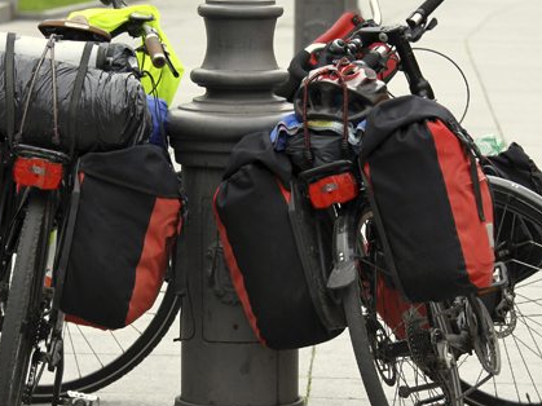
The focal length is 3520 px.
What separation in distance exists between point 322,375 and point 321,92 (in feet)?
9.45

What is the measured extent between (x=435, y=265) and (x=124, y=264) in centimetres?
91

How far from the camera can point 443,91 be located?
26956 mm

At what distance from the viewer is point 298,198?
30.4 ft

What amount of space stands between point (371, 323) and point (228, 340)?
46 cm

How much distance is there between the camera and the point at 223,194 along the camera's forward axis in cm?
925

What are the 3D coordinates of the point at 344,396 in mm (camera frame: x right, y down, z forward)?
(243, 638, 11615)

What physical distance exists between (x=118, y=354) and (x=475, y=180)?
344cm

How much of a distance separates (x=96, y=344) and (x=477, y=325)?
103 inches

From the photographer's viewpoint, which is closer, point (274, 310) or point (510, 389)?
point (274, 310)

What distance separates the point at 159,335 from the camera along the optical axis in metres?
11.1

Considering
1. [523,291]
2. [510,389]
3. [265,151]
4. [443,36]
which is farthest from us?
[443,36]

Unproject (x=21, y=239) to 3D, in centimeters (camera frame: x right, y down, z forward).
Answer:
(-67, 10, 944)

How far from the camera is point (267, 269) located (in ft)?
30.3

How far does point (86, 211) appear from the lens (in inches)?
369

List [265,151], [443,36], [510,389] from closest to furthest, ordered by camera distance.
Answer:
[265,151] → [510,389] → [443,36]

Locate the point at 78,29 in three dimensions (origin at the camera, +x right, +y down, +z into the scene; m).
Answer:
(-0.54, -0.48, 9.80)

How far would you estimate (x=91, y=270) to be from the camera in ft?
30.8

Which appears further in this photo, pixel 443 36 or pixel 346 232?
pixel 443 36

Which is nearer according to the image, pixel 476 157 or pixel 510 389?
pixel 476 157

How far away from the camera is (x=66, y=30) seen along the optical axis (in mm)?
9851

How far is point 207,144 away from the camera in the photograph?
9.80 metres

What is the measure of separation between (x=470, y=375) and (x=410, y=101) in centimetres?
263
